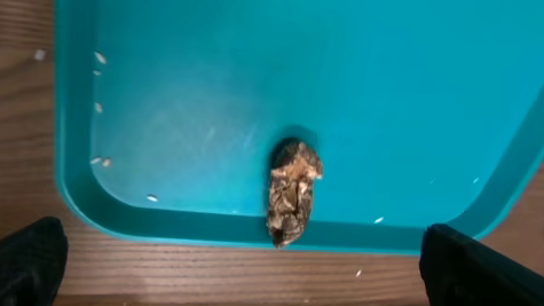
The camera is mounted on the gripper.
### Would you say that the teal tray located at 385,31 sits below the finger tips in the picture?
No.

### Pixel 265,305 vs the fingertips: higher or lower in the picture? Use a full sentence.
Pixel 265,305 is lower in the picture.

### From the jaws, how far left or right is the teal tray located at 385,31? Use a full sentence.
Lining my fingers up with the teal tray located at 385,31 takes a sideways move of 78 millimetres right.

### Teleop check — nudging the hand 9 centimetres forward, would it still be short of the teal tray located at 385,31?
Yes

